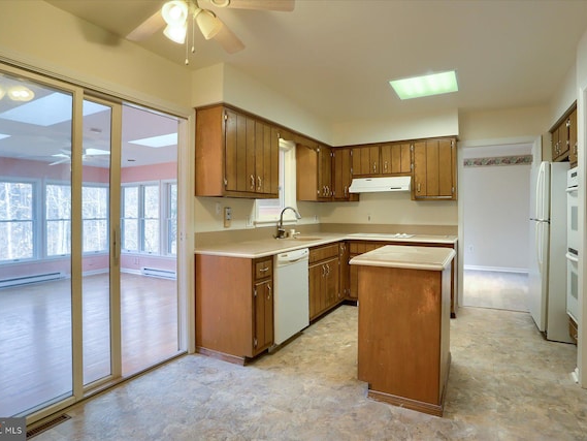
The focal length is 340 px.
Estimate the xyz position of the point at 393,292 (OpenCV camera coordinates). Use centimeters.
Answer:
(65, 47, 222)

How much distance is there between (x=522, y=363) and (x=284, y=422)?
6.94ft

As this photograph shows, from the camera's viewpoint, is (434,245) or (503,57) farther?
(434,245)

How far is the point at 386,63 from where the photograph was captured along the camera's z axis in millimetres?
2983

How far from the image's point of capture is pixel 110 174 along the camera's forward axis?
2.48 m

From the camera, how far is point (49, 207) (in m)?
2.18

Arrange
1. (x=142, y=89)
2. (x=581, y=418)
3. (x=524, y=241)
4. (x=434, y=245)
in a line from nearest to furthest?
(x=581, y=418)
(x=142, y=89)
(x=434, y=245)
(x=524, y=241)

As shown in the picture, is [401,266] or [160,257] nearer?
[401,266]

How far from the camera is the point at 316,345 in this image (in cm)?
320

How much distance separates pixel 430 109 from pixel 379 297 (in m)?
3.10

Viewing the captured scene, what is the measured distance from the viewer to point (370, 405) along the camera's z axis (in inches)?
86.5

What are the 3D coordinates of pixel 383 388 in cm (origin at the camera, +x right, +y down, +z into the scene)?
(59, 110, 225)

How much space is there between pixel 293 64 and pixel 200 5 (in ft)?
3.40

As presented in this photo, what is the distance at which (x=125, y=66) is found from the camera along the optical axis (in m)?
2.51

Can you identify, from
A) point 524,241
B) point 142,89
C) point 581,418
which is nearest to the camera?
point 581,418

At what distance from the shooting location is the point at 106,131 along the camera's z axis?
2476 millimetres

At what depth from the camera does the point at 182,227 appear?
9.86 feet

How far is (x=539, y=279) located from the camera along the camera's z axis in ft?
11.6

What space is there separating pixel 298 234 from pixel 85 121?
2.78 meters

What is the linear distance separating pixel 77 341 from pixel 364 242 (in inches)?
131

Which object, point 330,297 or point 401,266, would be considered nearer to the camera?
point 401,266

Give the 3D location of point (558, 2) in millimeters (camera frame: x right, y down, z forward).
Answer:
(1628, -1338, 2137)

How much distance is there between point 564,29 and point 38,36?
11.4 feet
